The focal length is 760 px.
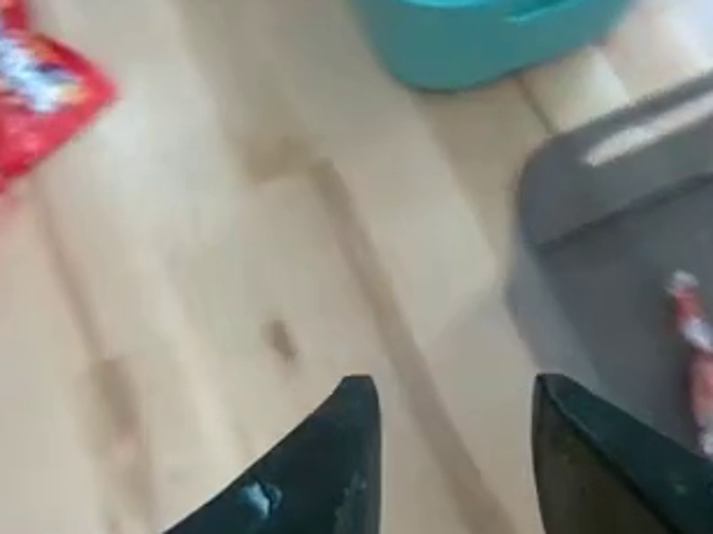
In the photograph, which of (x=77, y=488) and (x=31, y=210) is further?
(x=31, y=210)

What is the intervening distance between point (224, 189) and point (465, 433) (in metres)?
0.142

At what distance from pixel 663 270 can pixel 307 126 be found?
161 millimetres

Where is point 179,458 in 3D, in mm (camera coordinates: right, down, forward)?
(-66, 72, 288)

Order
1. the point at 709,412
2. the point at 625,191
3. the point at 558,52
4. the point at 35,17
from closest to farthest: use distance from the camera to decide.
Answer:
the point at 709,412 < the point at 625,191 < the point at 558,52 < the point at 35,17

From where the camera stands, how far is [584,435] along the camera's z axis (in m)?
0.084

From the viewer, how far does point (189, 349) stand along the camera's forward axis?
0.989 ft

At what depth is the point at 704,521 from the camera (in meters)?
0.063

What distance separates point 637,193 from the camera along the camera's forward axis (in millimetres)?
304

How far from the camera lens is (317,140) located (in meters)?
0.330

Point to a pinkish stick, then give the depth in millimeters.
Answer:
(711, 377), 276 millimeters

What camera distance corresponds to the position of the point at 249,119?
33.5 centimetres

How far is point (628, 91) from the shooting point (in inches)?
13.06

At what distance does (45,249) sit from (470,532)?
0.204 meters

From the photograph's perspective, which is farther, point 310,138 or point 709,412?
point 310,138

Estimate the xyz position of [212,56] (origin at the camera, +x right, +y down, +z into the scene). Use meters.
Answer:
(-0.064, -0.094, 0.346)

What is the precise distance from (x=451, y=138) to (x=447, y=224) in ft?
0.132

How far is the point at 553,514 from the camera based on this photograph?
0.094 m
